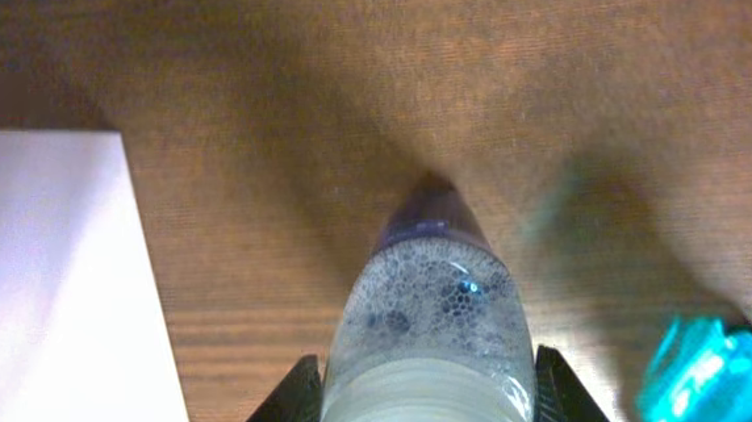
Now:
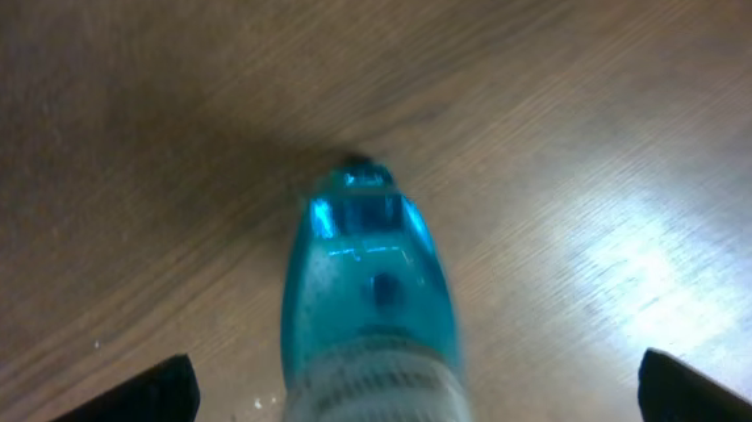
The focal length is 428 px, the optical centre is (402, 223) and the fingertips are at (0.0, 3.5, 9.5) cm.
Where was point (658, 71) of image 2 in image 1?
out of view
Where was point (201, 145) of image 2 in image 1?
[629, 234]
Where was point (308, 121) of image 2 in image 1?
[738, 269]
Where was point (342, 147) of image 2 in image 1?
[742, 308]
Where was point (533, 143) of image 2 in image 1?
out of view
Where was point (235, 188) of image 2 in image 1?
[625, 287]
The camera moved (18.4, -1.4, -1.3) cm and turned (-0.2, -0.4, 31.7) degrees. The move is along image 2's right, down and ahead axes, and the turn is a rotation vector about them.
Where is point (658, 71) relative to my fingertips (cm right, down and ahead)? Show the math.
Match in image 1: out of view, so can't triangulate
Depth ≈ 20.8 cm
Right of the camera ≈ 12.6 cm
Down from the camera ≈ -7.5 cm
From the fingertips = (right, down, depth) − fingertips = (12.6, -7.5, 20.8) − (0.0, 3.5, 9.5) = (12.6, -11.0, 11.3) cm
If I closed now, would that point be between the fingertips? no
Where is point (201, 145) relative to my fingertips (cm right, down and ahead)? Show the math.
Match in image 1: (629, 234)
Lens distortion: small
Without the rotation = (629, 234) rotated by (0.2, 0.4, -31.7) degrees = (604, 110)
Disparity in x = 604 − 201 = 403 px
Pixels from centre = 604 − 402 = 202 px
Depth = (focal length × move right − pixels from centre × move ahead) ÷ disparity = (428 × 18.4 − 202 × (-1.3)) ÷ 403 = (7875.2 − (-262.6)) ÷ 403 = 8137.8 ÷ 403 = 20.2 cm
Right of the camera = (x − centre x) × depth ÷ focal length = (201 − 402) × 20.2 ÷ 428 = -9.5 cm
Down from the camera = (y − centre y) × depth ÷ focal length = (145 − 223) × 20.2 ÷ 428 = -3.7 cm
From the fingertips = (right, down, depth) − fingertips = (-9.5, -3.7, 20.2) − (0.0, 3.5, 9.5) = (-9.5, -7.2, 10.7) cm
If I closed now, would that point be between the fingertips? no
